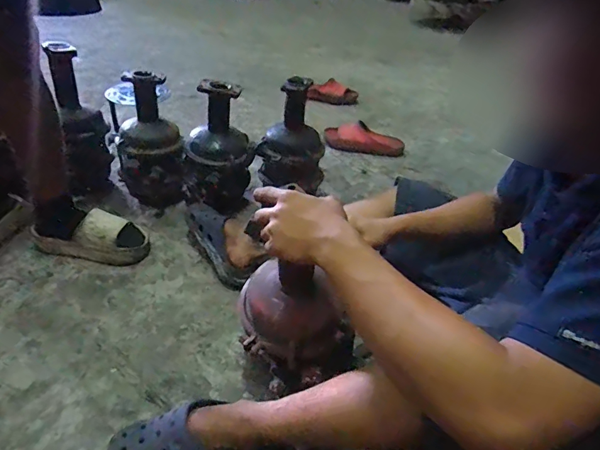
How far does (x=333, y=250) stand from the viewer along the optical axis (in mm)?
430

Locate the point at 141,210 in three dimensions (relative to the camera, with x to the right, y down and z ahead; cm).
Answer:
(-42.5, -4.0, 111.0)

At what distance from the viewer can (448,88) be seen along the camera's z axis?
1866mm

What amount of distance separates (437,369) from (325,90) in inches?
59.40

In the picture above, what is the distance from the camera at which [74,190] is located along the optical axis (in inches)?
41.98

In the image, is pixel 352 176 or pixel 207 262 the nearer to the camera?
pixel 207 262

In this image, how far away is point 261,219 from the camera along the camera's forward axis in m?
0.506

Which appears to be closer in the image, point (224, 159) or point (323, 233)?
point (323, 233)

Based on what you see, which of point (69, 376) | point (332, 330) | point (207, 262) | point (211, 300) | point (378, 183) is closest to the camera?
point (332, 330)

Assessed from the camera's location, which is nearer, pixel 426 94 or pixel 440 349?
pixel 440 349

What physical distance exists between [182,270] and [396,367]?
26.57 inches

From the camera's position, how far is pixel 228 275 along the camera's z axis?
0.905m

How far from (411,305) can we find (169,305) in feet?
2.073

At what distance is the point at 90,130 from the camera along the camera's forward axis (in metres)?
1.090

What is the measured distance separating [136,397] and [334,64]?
1.869 meters

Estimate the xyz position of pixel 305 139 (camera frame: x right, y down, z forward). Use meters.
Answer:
(0.015, -0.220, 1.061)

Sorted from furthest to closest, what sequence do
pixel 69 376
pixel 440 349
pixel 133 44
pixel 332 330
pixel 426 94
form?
pixel 133 44, pixel 426 94, pixel 69 376, pixel 332 330, pixel 440 349

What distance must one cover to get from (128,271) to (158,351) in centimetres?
24.0

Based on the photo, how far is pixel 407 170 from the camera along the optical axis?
4.356ft

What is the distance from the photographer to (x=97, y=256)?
3.056 ft

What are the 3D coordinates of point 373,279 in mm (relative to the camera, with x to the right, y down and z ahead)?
(71, 52, 397)

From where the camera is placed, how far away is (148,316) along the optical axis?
2.739 ft

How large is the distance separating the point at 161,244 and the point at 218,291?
0.709ft
